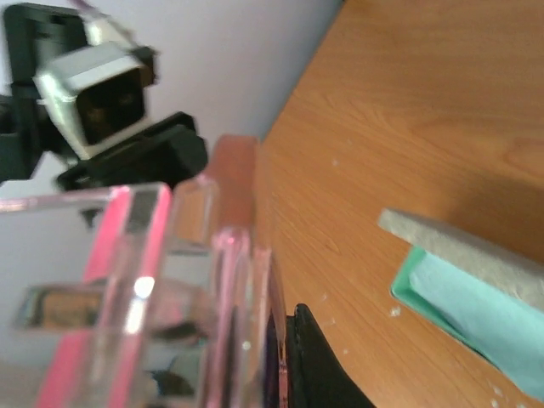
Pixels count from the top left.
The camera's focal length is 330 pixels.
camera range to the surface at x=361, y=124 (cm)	45
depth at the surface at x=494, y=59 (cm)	33
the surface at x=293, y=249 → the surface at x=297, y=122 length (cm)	23
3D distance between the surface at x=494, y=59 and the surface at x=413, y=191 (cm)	15
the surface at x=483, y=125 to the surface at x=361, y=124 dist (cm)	16
